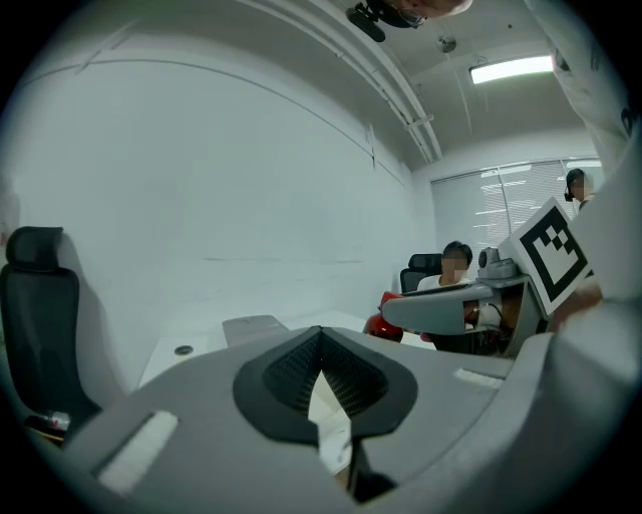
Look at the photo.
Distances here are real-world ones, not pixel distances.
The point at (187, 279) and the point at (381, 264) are 140 cm apart.
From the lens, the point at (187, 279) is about 47 cm away.
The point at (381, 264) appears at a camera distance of 135 cm.
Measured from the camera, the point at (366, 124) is 143 cm away.
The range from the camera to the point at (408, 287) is 134 cm.
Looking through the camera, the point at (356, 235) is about 113 cm away.
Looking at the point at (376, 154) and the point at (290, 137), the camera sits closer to the point at (290, 137).
